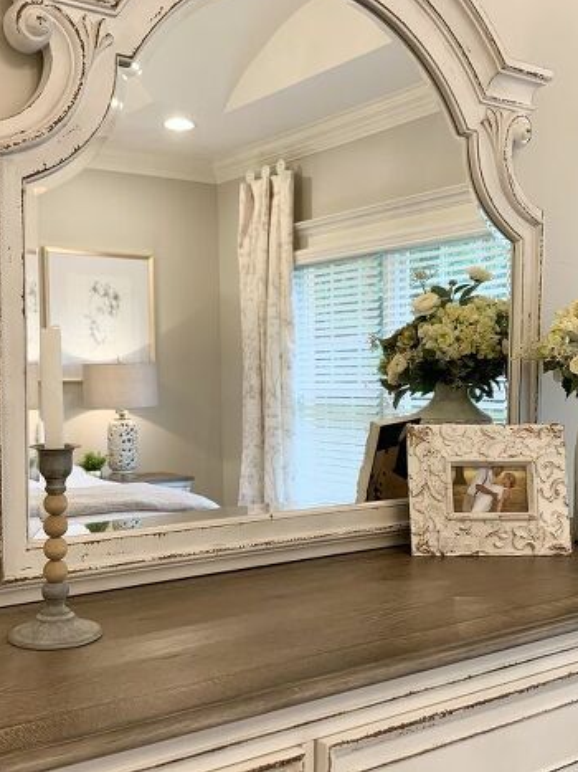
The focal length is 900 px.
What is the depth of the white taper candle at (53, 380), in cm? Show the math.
Endpoints: (50, 326), (53, 447)
Real span: about 14.8 cm
Span in pixels = sqrt((53 - 50)^2 + (447 - 326)^2) = 121 px
Depth = focal length * real span / span in pixels = 900 * 14.8 / 121 = 110.1 cm
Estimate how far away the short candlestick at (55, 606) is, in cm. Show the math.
Endpoints: (55, 446), (54, 650)
Real span: about 24.9 cm
Span in pixels = sqrt((55 - 54)^2 + (650 - 446)^2) = 204 px
Depth = focal length * real span / span in pixels = 900 * 24.9 / 204 = 109.9 cm
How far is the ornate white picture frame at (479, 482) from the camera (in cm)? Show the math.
Endpoints: (407, 497), (569, 496)
Real span: about 29.5 cm
Span in pixels = sqrt((569 - 407)^2 + (497 - 496)^2) = 162 px
Depth = focal length * real span / span in pixels = 900 * 29.5 / 162 = 163.9 cm
